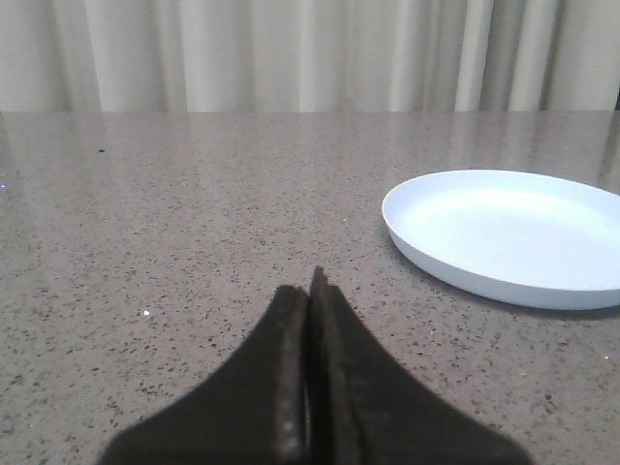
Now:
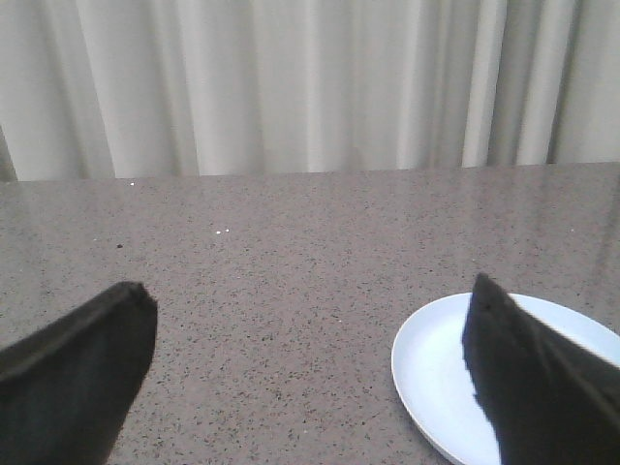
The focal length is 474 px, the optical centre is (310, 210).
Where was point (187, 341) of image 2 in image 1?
[167, 210]
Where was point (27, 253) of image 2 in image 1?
[4, 157]
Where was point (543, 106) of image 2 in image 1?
[535, 51]
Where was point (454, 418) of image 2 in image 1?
[448, 258]
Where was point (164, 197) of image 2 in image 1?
[151, 127]
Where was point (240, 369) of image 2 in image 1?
[222, 227]
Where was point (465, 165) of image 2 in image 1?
[458, 109]
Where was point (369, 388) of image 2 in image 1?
[358, 239]
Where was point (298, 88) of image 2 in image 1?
[292, 25]
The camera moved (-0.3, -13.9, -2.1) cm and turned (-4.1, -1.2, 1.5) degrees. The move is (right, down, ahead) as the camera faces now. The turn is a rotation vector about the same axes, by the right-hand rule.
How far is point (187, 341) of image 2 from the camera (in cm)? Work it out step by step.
Match in image 1: (167, 210)
Lens distortion: small
Without the rotation = (167, 210) rotated by (4.1, 1.2, -1.5) degrees = (177, 180)
Disparity in y = 180 - 341 = -161 px
Pixels from centre = 180 - 210 = -30 px
Depth = (focal length * move down - pixels from centre * move ahead) / disparity = (474 * (-13.9) - (-30) * (-2.1)) / (-161) = (-6588.6 - 63) / (-161) = -6651.6 / (-161) = 41.3 cm
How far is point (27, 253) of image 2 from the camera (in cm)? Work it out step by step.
Match in image 1: (4, 157)
Lens distortion: small
Without the rotation = (4, 157) rotated by (4.1, 1.2, -1.5) degrees = (13, 131)
Disparity in y = 131 - 253 = -122 px
Pixels from centre = 131 - 210 = -79 px
Depth = (focal length * move down - pixels from centre * move ahead) / disparity = (474 * (-13.9) - (-79) * (-2.1)) / (-122) = (-6588.6 - 165.9) / (-122) = -6754.5 / (-122) = 55.4 cm
